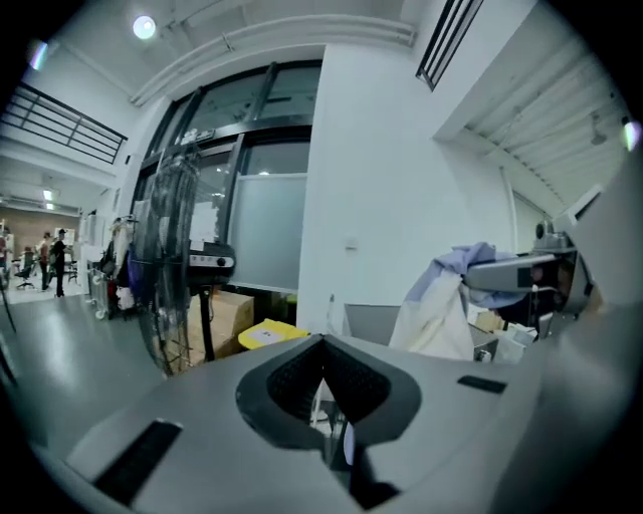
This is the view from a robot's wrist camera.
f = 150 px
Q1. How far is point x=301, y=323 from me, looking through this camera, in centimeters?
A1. Roughly 112.3 cm.

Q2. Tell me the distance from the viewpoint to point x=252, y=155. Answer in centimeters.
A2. 161.5 cm, roughly.

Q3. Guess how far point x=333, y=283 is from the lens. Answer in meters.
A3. Approximately 1.131 m.

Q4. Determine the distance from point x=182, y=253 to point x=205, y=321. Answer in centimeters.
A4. Around 29.6 cm, point to point.

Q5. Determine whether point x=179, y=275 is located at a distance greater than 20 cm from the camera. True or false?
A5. True

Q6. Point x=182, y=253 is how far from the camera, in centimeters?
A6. 38.7 cm, roughly.

